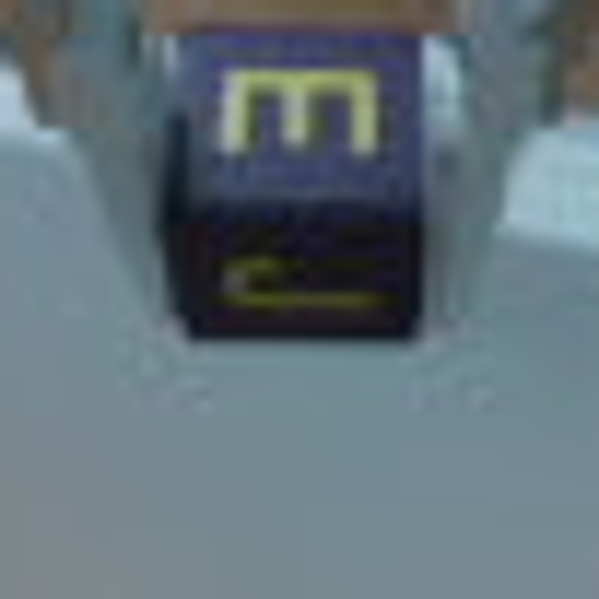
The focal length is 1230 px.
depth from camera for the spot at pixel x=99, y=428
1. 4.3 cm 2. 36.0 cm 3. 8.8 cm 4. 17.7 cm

2.

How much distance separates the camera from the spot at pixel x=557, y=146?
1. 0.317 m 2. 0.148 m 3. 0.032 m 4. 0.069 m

1.

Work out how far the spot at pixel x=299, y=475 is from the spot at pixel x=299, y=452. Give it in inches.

0.3 in.

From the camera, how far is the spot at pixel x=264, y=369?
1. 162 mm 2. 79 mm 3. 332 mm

3.

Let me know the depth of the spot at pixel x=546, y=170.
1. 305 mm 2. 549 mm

1.

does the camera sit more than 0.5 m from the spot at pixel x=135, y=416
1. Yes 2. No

2.

